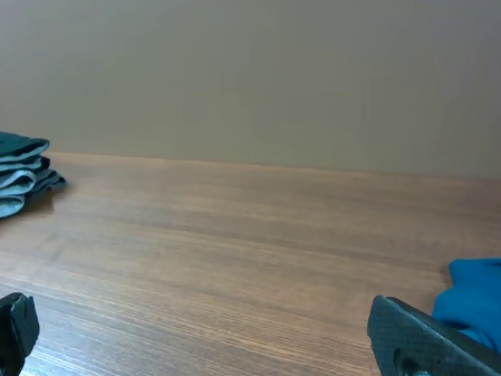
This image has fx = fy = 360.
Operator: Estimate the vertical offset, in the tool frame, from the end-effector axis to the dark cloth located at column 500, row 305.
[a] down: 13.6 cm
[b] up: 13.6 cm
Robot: a
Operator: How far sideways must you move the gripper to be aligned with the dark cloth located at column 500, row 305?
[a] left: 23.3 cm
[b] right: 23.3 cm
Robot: b
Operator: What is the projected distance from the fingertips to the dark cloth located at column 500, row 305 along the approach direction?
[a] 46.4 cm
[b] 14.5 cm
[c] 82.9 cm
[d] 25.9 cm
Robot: b
